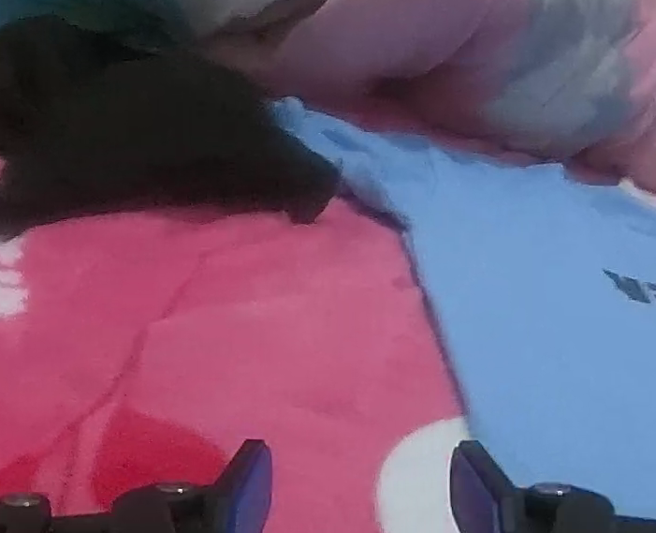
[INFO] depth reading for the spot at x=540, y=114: 618 millimeters
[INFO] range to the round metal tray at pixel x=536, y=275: round metal tray not found
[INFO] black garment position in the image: x=131, y=140
